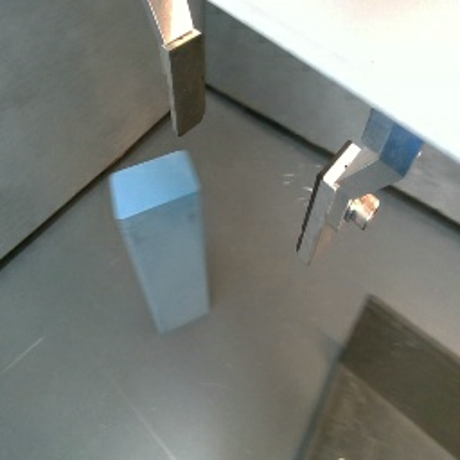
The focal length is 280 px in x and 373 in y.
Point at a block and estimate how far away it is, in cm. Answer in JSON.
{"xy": [155, 203], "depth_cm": 13.5}
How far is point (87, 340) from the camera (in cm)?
20.7
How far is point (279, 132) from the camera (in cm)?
32.2
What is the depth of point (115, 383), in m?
0.193
